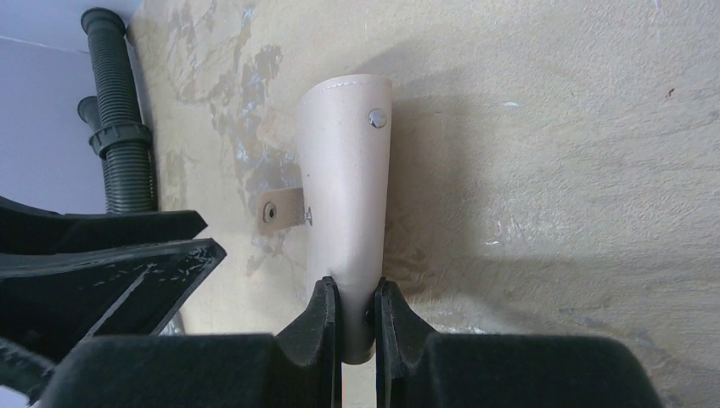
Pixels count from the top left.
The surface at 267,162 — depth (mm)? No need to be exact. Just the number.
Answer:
263
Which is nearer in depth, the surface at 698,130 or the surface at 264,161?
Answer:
surface at 698,130
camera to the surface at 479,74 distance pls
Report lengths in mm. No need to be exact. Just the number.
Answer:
140
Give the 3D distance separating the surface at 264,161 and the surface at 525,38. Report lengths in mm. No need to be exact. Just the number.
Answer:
191
